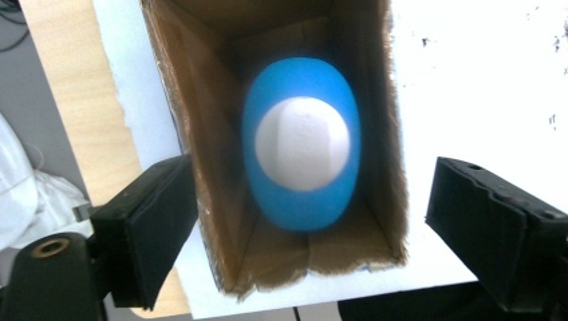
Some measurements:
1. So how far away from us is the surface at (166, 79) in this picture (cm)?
12.7 centimeters
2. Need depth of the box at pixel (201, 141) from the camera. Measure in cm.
14.8 centimeters
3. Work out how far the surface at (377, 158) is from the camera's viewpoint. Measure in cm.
15.0 centimeters
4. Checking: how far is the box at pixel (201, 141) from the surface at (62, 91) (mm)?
274 millimeters
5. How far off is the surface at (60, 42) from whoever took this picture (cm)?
30.8 centimeters
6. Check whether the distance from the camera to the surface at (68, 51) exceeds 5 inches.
yes
